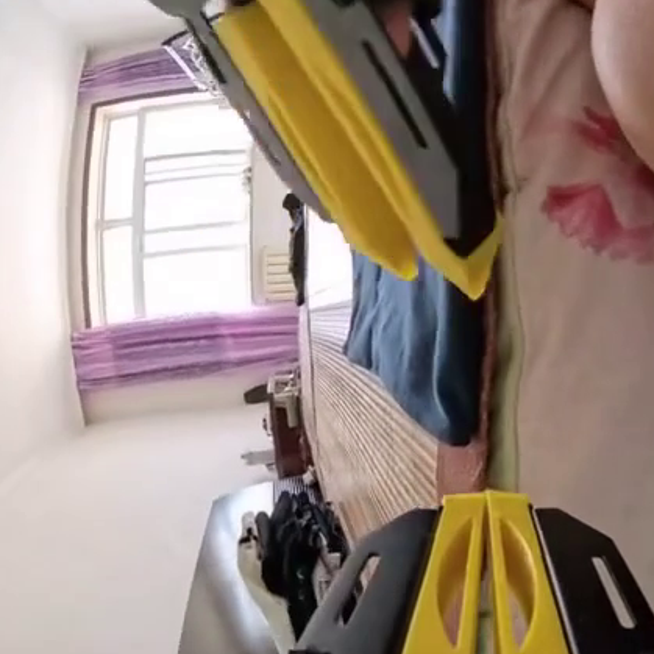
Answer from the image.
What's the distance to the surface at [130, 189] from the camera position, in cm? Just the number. 508.4
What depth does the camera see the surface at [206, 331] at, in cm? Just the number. 492.2
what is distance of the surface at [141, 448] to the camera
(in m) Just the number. 4.078
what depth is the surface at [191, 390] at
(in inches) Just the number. 196.9
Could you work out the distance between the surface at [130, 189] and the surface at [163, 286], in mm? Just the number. 1220
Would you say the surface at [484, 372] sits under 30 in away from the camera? Yes
